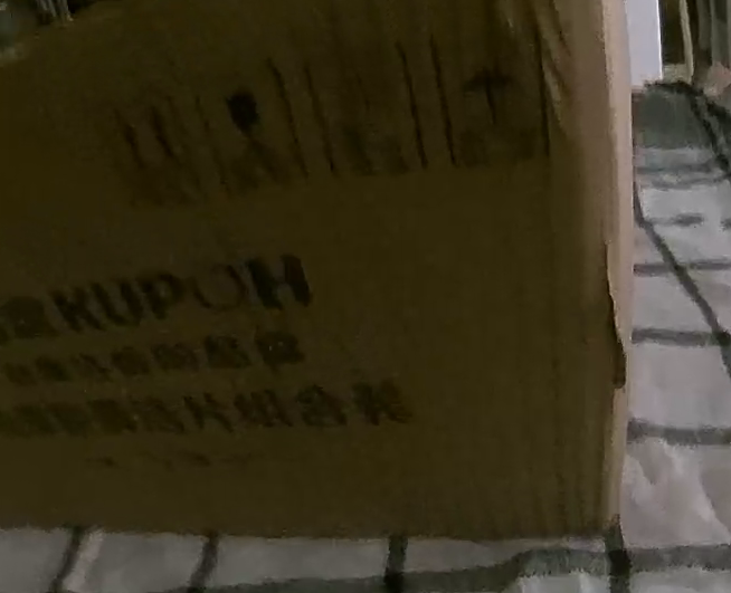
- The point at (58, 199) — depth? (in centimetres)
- ~13.7 centimetres.
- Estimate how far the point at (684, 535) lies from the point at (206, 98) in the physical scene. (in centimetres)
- ~15.5 centimetres.
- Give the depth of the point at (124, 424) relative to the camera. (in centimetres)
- ~17.6 centimetres.
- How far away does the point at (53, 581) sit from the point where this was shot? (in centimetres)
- ~19.9 centimetres.
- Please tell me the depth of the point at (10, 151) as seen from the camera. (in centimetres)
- ~13.2 centimetres.
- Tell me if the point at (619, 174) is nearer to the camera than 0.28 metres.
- Yes.
